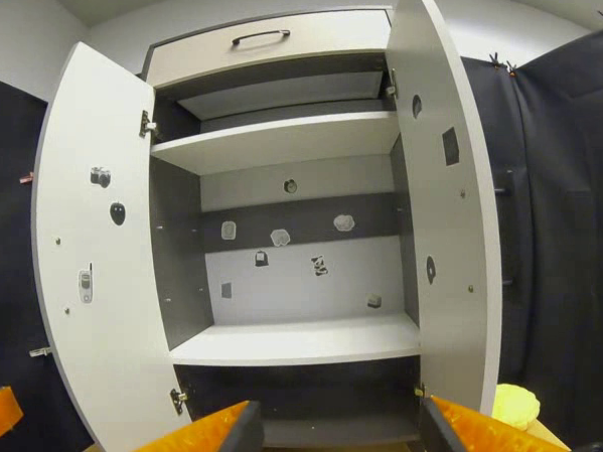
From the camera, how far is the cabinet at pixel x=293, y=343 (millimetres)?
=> 608 mm.
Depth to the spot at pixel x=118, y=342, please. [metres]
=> 0.422 m.
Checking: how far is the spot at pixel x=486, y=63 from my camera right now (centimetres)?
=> 109.9 cm.
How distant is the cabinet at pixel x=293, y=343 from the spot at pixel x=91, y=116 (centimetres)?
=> 60.1 cm.
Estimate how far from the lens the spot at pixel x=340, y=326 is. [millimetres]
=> 701 mm.
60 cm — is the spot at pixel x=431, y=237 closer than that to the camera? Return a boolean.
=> True
